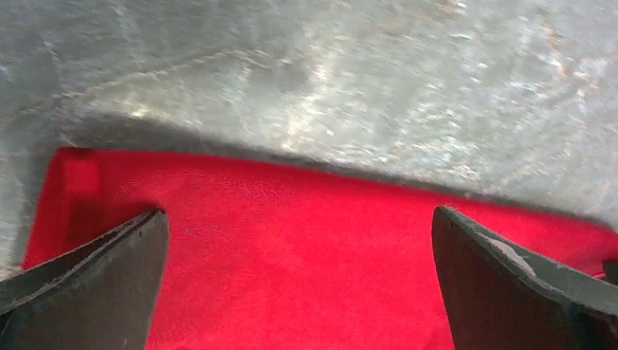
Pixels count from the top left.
Query: Estimate depth: the surface at (x=532, y=175). In cm, please. Leave out the unit.
Result: 27.0
Query: Camera-to-surface at (x=55, y=333) range? In cm, please. Leave out the unit.
Result: 8.2
Query: What's nearer the camera in this picture, the surface at (x=5, y=320) or the surface at (x=188, y=281)?
Result: surface at (x=5, y=320)
Query: Depth to the surface at (x=125, y=202), please. In cm, please. Leave out the unit.
Result: 14.3
Query: Give me the range from the camera to the surface at (x=476, y=132). In cm, please. Leave out the unit.
Result: 21.6
